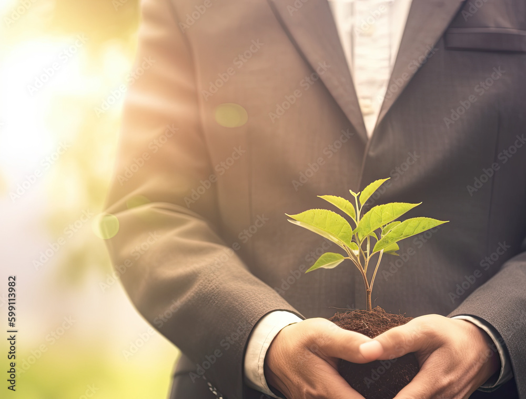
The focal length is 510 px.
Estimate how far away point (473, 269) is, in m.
0.691
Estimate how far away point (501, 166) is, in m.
0.696
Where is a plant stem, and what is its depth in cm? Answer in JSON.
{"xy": [376, 268], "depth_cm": 52.4}
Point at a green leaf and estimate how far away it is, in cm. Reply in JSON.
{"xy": [406, 231], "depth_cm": 50.0}
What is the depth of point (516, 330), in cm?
53.7
